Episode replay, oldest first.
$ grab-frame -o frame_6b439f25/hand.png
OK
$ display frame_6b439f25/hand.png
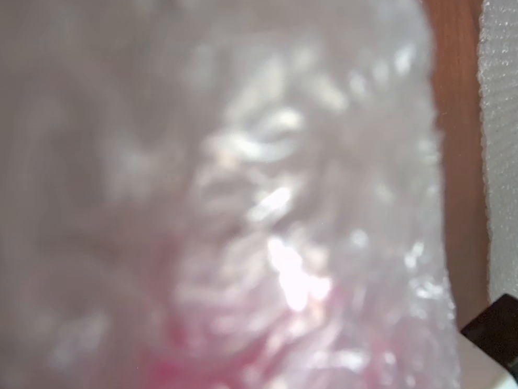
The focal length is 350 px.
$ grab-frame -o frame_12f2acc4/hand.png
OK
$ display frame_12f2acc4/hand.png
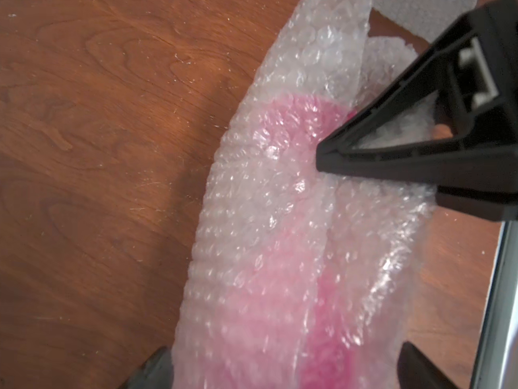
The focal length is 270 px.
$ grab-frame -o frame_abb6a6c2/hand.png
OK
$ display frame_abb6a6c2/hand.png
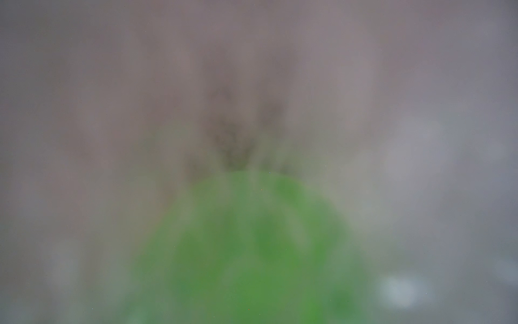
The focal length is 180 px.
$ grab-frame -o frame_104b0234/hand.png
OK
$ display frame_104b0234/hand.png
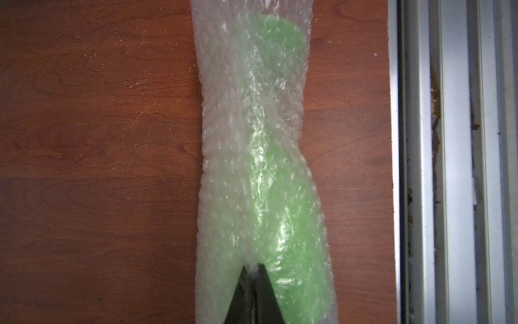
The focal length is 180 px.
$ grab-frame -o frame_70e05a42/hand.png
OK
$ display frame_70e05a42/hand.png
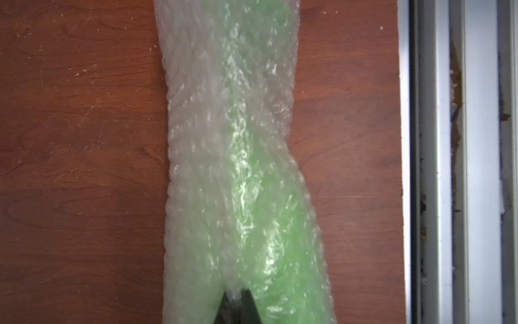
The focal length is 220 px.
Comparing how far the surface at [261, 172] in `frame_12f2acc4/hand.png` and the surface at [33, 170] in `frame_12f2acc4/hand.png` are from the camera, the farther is the surface at [33, 170] in `frame_12f2acc4/hand.png`.
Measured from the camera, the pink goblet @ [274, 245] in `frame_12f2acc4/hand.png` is 13 cm away.
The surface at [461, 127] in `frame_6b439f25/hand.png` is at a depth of 23 cm.
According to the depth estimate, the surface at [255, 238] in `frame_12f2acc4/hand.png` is 13 cm from the camera.
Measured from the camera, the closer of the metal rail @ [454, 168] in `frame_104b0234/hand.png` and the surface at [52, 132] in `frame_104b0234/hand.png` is the metal rail @ [454, 168] in `frame_104b0234/hand.png`.
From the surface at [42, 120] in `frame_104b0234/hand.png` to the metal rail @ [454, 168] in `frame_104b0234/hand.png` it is 44 cm.
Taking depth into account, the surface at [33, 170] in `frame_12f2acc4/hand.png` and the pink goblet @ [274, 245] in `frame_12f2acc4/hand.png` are 20 cm apart.
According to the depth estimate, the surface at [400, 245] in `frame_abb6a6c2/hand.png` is 11 cm from the camera.
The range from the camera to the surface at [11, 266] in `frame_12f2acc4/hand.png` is 20 cm.
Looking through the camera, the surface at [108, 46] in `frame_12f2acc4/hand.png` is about 25 cm away.
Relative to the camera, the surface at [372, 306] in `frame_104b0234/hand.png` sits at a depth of 16 cm.
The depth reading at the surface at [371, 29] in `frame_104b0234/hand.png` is 17 cm.
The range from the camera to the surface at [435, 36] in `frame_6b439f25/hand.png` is 20 cm.
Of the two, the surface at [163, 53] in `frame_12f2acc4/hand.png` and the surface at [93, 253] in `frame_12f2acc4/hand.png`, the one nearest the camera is the surface at [93, 253] in `frame_12f2acc4/hand.png`.
